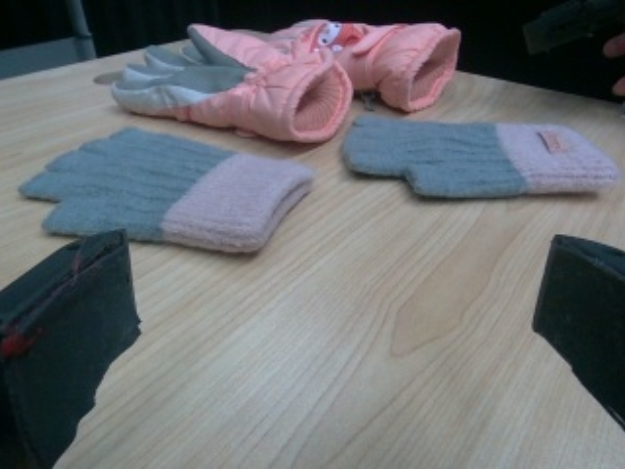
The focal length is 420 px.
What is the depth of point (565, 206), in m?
0.24
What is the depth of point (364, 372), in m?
0.15
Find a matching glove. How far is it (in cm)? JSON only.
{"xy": [458, 161], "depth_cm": 25.7}
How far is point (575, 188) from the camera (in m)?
0.24
